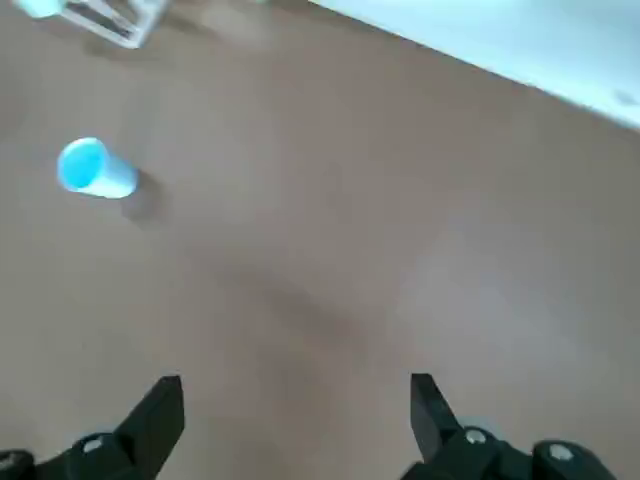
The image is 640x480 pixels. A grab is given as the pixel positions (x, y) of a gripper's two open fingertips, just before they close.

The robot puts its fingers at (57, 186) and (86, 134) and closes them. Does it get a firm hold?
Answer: No

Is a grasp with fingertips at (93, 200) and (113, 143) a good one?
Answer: Yes

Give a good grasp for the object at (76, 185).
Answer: [[82, 197], [109, 143]]

